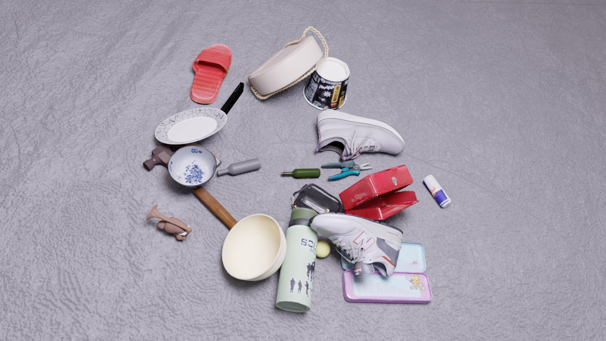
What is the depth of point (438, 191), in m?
1.185
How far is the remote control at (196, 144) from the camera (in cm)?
114.0
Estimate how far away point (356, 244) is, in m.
0.934
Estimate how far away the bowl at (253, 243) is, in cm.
96.4
